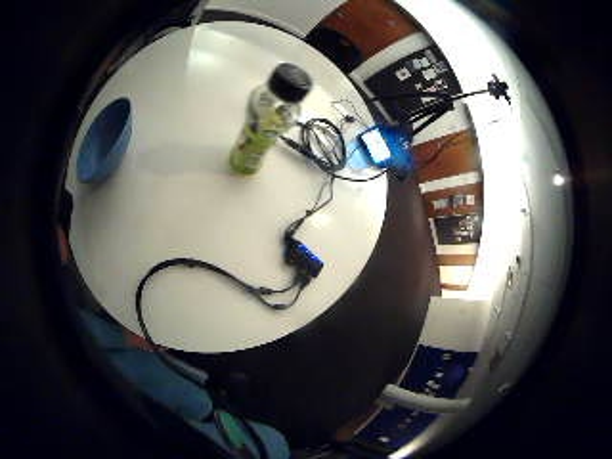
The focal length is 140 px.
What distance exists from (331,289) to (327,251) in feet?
0.304

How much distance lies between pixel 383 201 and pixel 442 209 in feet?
8.517

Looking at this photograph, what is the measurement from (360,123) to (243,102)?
1.479 feet

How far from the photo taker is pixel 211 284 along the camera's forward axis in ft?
0.619

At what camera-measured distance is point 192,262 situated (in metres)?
0.169

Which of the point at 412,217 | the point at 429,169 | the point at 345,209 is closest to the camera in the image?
the point at 345,209

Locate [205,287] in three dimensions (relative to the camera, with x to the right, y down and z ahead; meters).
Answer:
(-0.166, 0.106, 0.182)

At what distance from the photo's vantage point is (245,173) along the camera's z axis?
0.754 ft

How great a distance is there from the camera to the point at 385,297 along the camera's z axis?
92.7 cm

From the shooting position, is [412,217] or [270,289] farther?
[412,217]

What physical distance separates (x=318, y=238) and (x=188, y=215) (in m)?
0.250

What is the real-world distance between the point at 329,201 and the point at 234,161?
0.227 meters

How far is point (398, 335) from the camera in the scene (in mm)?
993

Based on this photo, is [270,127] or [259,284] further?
[259,284]

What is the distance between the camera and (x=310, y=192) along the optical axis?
1.044ft

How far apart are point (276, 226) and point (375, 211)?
13.30 inches

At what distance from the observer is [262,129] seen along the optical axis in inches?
5.31

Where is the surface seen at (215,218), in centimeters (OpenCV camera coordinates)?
(-15.2, -0.3, 20.3)

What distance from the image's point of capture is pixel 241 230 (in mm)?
227

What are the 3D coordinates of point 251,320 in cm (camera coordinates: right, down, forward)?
(-10.5, 17.7, 21.3)

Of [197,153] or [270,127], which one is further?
[197,153]

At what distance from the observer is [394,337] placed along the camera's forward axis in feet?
3.185

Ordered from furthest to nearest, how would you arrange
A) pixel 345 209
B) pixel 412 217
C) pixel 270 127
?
pixel 412 217
pixel 345 209
pixel 270 127
